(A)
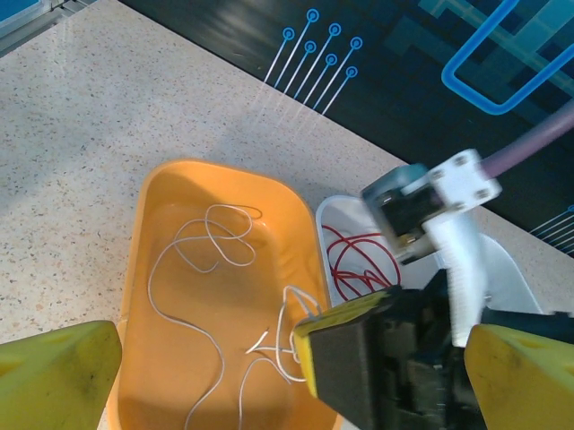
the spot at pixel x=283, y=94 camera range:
22.4 inches
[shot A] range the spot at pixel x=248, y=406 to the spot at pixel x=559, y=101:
23.3 inches
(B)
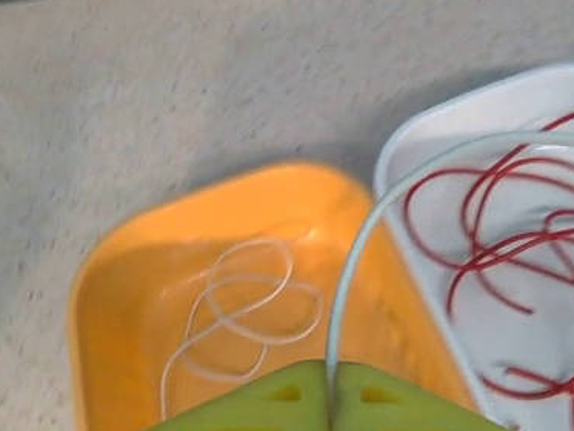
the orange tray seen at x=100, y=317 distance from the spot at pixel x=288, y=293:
4.0 inches
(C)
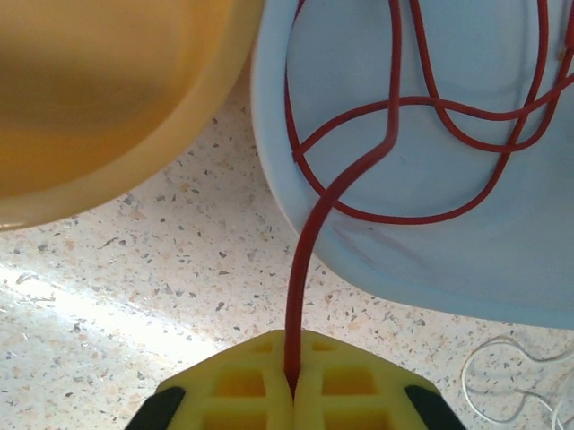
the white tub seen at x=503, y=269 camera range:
5.2 inches
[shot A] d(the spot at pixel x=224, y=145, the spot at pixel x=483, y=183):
14.1 inches
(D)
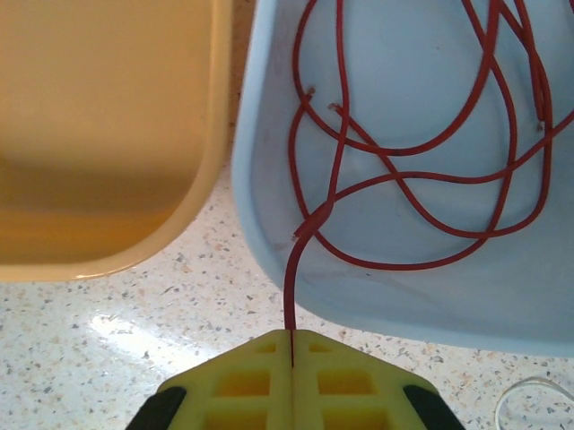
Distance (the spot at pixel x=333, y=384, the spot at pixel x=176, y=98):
5.6 inches
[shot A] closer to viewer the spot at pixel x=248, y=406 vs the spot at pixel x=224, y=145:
the spot at pixel x=248, y=406
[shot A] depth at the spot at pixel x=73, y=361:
3.0 inches
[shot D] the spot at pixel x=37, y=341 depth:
6.7 inches
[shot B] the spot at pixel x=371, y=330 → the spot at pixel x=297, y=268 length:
2.3 inches
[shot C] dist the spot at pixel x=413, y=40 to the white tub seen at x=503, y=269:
3.7 inches
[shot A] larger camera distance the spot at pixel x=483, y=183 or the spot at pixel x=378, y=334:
the spot at pixel x=378, y=334
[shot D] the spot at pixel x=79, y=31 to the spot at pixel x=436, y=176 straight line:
7.1 inches
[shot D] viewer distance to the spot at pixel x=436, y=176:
6.8 inches
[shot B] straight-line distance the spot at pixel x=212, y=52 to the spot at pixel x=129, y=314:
8.9 inches
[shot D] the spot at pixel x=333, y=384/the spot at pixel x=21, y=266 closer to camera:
the spot at pixel x=333, y=384
